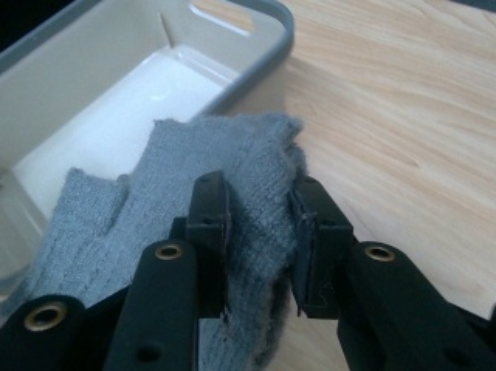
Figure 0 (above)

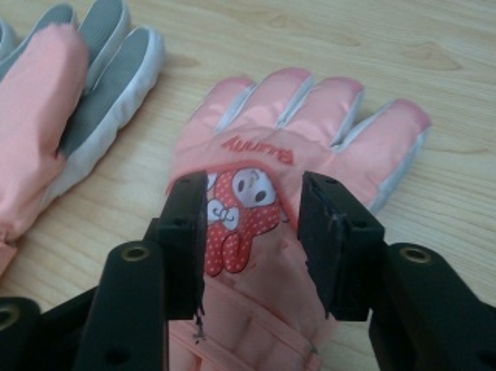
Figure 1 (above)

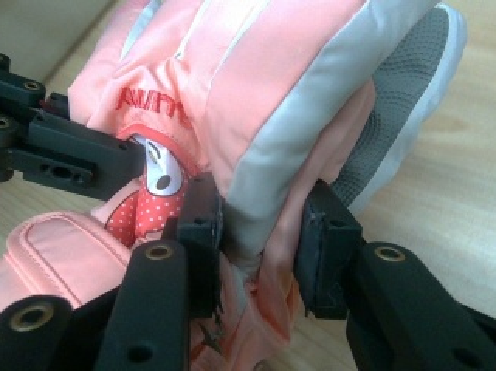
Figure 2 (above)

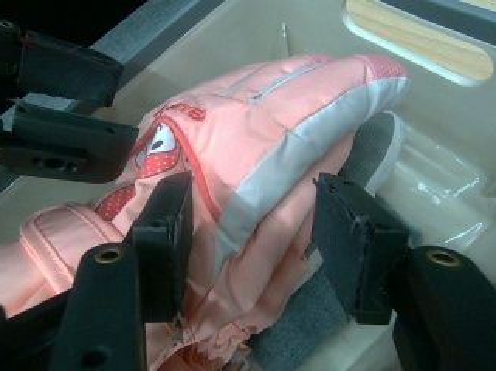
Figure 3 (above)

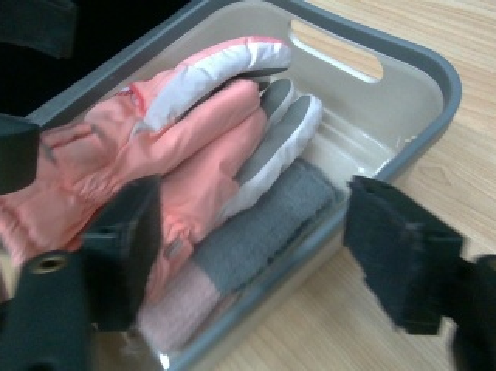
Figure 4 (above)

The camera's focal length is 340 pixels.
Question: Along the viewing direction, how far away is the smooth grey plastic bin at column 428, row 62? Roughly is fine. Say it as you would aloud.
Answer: nineteen centimetres

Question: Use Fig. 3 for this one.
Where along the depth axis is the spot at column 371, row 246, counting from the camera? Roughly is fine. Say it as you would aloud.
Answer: seven centimetres

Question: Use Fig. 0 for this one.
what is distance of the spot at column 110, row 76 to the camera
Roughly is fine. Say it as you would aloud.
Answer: thirty-four centimetres

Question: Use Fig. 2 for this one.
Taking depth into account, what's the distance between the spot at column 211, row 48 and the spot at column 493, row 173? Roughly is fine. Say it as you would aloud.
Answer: fifteen centimetres

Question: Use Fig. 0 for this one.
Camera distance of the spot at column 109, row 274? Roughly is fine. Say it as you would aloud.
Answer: eleven centimetres

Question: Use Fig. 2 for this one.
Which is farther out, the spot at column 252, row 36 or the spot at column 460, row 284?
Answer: the spot at column 460, row 284

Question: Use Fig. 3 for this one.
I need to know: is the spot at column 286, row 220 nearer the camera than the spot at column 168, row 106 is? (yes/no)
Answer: yes

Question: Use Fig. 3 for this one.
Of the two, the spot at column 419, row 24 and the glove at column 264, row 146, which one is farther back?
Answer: the spot at column 419, row 24

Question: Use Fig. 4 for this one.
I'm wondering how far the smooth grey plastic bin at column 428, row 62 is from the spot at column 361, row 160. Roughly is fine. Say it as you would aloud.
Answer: nine centimetres

